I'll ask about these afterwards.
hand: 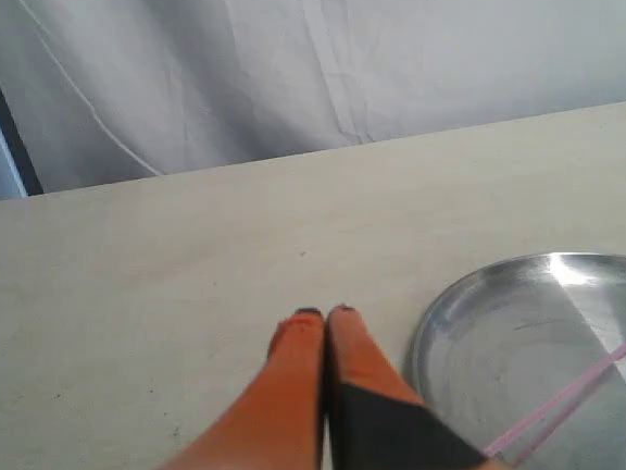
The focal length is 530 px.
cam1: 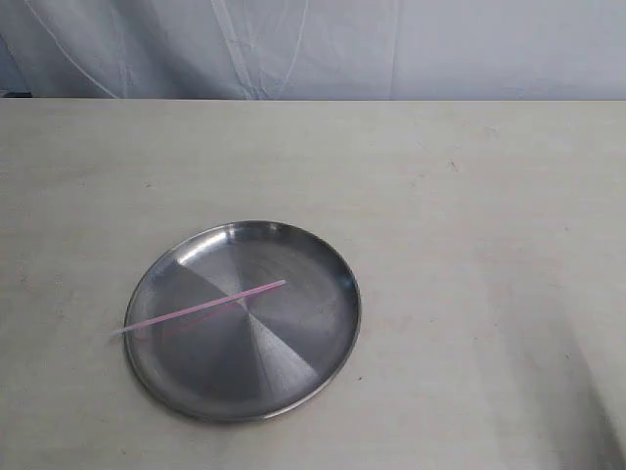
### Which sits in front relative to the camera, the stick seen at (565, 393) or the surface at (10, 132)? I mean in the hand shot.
Looks like the stick seen at (565, 393).

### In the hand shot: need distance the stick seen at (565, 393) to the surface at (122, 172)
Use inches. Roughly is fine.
Roughly 22 inches.

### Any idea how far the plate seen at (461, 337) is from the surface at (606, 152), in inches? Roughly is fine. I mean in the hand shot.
Just about 14 inches.

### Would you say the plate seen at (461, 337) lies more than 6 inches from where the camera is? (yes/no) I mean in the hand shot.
yes

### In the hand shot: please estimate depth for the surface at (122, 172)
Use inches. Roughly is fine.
Roughly 27 inches.

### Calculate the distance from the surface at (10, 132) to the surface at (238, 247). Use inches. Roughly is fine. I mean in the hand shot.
14 inches

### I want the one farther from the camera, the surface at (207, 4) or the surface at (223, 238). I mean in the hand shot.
The surface at (207, 4) is further.

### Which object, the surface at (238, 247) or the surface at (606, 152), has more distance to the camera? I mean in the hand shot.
The surface at (606, 152), by depth.

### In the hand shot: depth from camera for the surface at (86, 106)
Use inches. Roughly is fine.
Roughly 26 inches from the viewpoint.

